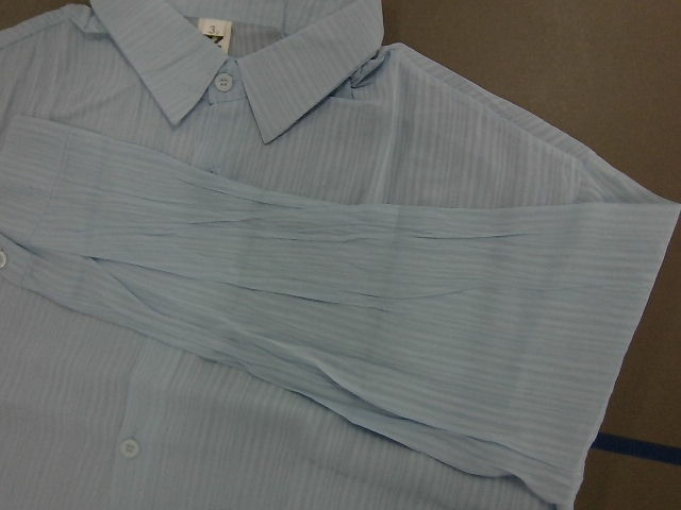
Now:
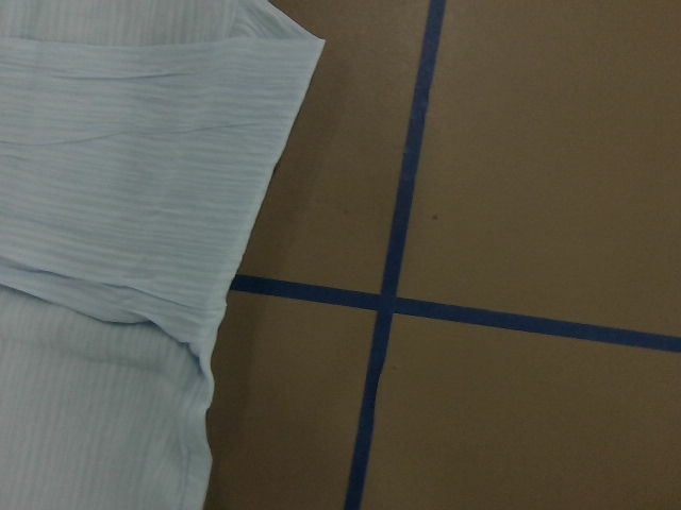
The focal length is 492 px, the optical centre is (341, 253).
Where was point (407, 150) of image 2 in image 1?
out of view
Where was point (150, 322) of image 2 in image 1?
[514, 478]
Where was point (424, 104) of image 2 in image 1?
out of view
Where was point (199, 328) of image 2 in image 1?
[568, 490]
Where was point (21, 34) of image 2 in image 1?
[384, 200]
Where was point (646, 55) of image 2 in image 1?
out of view
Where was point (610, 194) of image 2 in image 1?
out of view
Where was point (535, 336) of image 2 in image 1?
out of view
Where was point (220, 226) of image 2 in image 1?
[582, 385]
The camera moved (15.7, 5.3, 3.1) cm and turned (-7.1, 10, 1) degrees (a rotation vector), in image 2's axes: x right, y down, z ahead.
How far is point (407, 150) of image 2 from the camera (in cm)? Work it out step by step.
In image 1: out of view, so can't triangulate
Estimated depth ≈ 30.0 cm
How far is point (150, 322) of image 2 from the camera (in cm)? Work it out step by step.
In image 1: (514, 478)
Lens distortion: small
With the camera's turn undone = (514, 478) rotated by (7.1, -10, -1) degrees = (420, 398)
Disparity in x = 420 - 150 = 270 px
Pixels from centre = 420 - 341 = 79 px
Depth = (focal length · move right - pixels from centre · move ahead) / disparity = (492 · 15.7 - 79 · 3.1) / 270 = (7724.4 - 244.9) / 270 = 7479.5 / 270 = 27.7 cm
